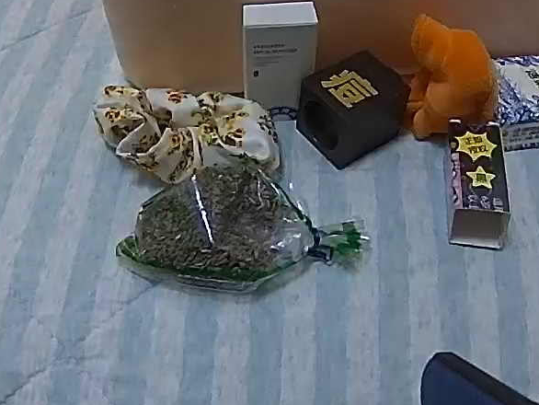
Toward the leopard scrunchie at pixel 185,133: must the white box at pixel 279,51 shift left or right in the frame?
left

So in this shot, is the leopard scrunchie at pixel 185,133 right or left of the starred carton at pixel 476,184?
left

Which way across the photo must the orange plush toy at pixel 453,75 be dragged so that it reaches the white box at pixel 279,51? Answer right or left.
left

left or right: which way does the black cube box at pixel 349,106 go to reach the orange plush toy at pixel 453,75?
right

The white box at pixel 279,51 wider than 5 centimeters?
no

